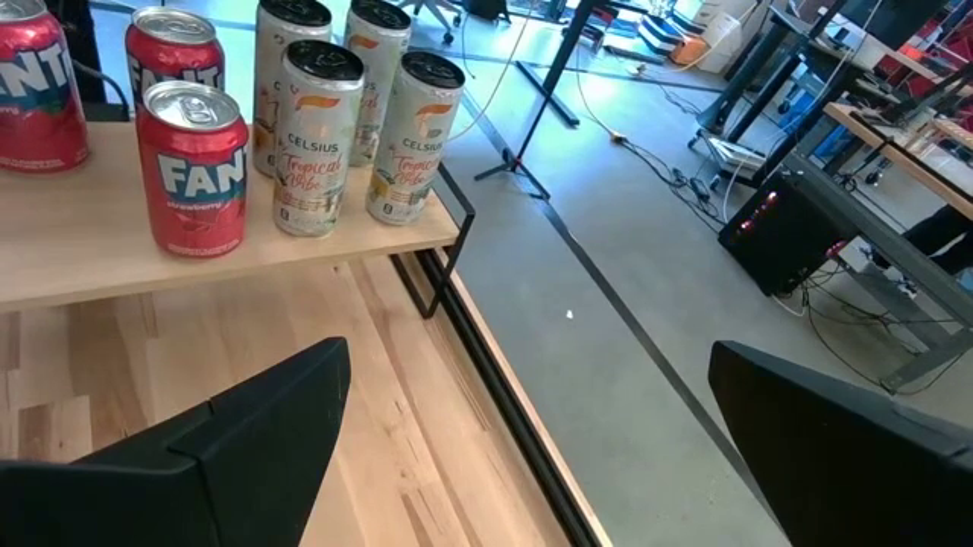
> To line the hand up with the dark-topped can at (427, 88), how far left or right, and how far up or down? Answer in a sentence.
You'd go 6.4 centimetres left and 5.7 centimetres up.
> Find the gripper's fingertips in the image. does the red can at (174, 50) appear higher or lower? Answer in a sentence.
In the image, the red can at (174, 50) appears higher than the gripper's fingertips.
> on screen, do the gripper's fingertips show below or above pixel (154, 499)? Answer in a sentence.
The gripper's fingertips appear above pixel (154, 499) in the photo.
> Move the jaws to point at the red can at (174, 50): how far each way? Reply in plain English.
Needs 24.8 centimetres left and 8.4 centimetres up to point at the red can at (174, 50).
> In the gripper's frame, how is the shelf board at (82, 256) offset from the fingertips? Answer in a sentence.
In gripper coordinates, the offset from the fingertips to the shelf board at (82, 256) is 30.8 centimetres left, 5.5 centimetres down and 23.7 centimetres forward.
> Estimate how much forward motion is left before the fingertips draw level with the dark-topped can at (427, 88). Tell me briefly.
Something like 31.9 centimetres.
